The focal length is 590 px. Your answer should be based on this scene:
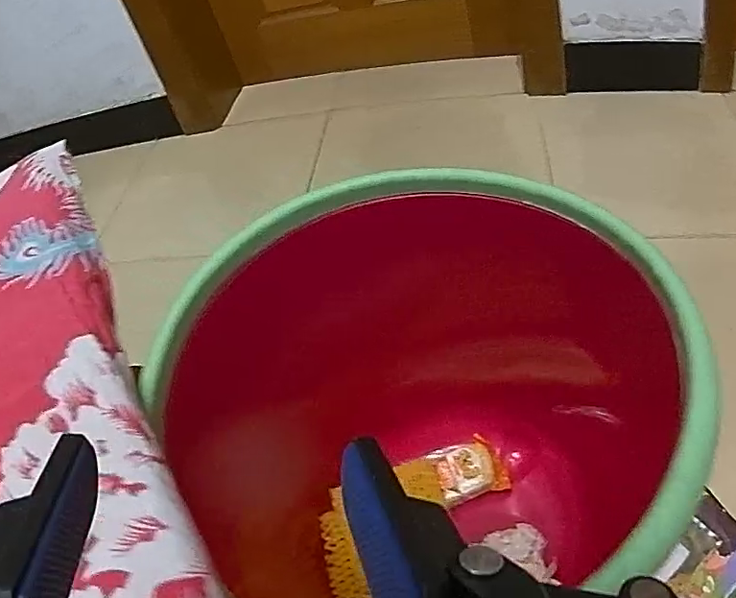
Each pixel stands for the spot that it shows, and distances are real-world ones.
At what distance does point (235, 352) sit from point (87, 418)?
4.16 inches

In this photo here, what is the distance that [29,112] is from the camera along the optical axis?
1468mm

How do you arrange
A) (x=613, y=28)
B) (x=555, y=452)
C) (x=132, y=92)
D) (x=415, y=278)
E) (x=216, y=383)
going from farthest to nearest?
1. (x=132, y=92)
2. (x=613, y=28)
3. (x=555, y=452)
4. (x=415, y=278)
5. (x=216, y=383)

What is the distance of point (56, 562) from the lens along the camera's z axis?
3.00 inches

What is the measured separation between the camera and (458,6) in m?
1.346

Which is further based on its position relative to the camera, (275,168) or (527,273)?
(275,168)

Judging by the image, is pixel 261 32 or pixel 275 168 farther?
pixel 261 32

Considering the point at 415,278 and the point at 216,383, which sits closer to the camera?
the point at 216,383

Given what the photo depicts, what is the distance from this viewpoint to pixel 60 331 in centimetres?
25.2

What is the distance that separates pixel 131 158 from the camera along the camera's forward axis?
1.484m

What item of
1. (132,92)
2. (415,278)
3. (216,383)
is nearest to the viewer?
(216,383)

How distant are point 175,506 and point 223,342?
0.407 ft

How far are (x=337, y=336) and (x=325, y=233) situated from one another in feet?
0.234

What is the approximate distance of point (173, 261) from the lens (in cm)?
115.5

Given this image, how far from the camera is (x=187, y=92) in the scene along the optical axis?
1396 mm

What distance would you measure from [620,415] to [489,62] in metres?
1.308

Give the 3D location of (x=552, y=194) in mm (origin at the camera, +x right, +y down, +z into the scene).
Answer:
(92, -50, 277)

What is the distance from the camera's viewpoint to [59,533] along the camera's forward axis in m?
0.081

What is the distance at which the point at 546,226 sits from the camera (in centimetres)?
28.7

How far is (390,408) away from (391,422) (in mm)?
16

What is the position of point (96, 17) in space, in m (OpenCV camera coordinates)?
(-0.641, -0.715, 1.238)

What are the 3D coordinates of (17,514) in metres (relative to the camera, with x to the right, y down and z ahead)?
(-0.055, 0.036, 0.079)

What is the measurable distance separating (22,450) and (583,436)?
13.24 inches
